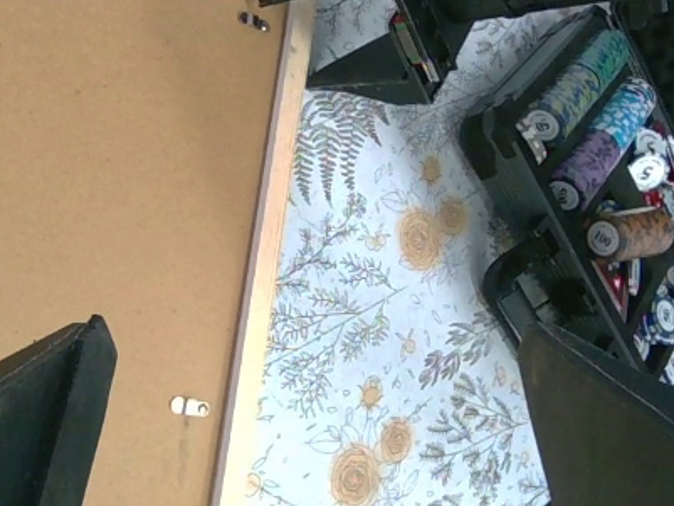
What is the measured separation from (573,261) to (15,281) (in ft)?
1.30

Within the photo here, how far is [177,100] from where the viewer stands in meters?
0.41

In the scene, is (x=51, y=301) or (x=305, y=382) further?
(x=305, y=382)

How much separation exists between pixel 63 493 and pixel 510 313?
1.542 ft

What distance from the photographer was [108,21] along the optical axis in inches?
15.32

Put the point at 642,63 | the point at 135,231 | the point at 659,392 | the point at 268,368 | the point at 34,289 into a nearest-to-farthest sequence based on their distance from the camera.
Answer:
the point at 659,392
the point at 34,289
the point at 135,231
the point at 268,368
the point at 642,63

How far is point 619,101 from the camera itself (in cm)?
61.2

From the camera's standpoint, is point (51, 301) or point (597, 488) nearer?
point (597, 488)

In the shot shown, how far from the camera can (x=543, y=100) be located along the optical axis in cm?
55.2

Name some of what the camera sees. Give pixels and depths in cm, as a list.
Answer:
- rail [264, 283]: 42.8 cm

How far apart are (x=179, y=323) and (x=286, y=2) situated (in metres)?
0.22

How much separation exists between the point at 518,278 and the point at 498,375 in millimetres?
77

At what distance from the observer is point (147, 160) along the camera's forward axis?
1.291 feet

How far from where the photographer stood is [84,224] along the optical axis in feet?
1.20

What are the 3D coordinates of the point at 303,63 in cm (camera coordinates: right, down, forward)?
(-2.2, -12.2, 46.3)

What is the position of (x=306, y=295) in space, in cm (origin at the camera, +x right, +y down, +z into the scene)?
(-1.9, 2.6, 45.4)

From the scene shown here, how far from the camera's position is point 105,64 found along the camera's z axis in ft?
1.26

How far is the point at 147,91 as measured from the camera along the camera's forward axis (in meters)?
0.40
